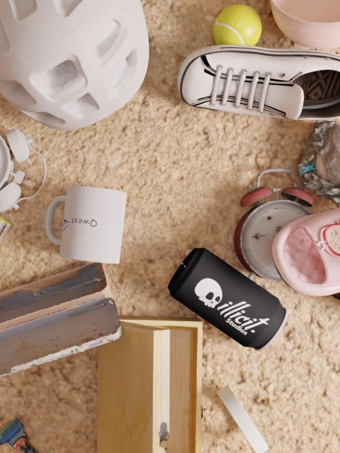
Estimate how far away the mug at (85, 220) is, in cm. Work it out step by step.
Edge pixels: (45, 224), (124, 224)
Actual span ≈ 11.0 cm
Span in the image = 124 − 45 = 79 px
Focal length ≈ 590 px
Depth = focal length × actual span / span in the image = 590 × 11.0 / 79 = 82.2 cm
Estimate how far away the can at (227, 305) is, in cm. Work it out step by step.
Edge pixels: (179, 266), (278, 334)
Actual span ≈ 16.2 cm
Span in the image = √((278 − 179)² + (334 − 266)²) = 120 px
Depth = focal length × actual span / span in the image = 590 × 16.2 / 120 = 79.7 cm
